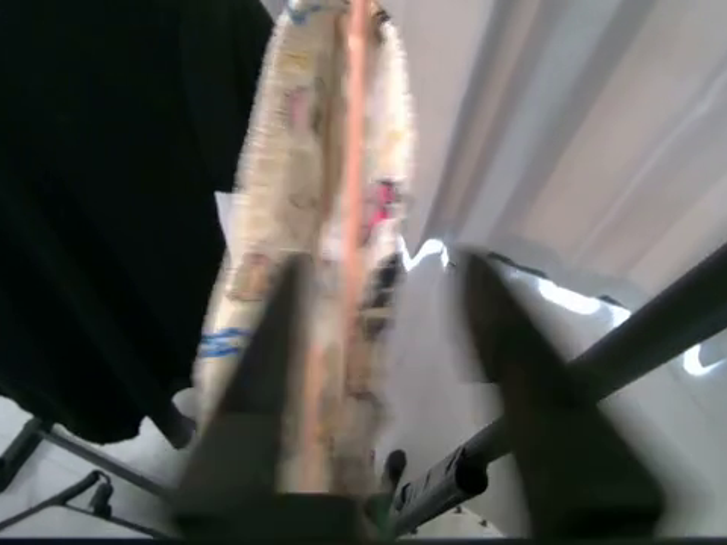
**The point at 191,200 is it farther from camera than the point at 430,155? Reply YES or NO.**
NO

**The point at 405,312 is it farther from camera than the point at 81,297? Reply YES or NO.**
YES

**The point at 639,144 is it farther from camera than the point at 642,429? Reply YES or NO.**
NO

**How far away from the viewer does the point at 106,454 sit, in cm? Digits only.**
100.3

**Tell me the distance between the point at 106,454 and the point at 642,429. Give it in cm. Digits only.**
122.0

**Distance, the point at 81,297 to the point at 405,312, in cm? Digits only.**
91.7

